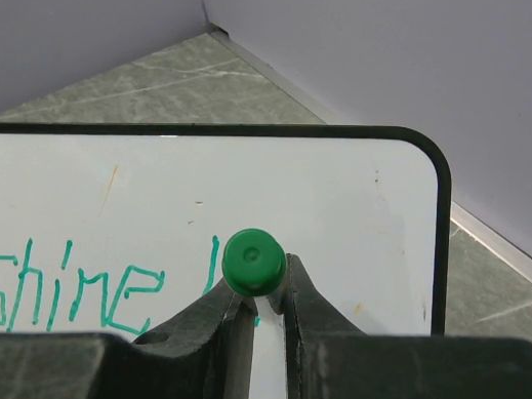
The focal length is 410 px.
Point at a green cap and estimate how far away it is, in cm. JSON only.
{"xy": [252, 257], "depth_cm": 9.5}
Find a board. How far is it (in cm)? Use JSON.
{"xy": [116, 217], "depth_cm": 20.2}
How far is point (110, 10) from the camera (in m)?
0.620
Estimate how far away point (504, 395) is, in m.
0.031
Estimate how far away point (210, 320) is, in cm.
8.8
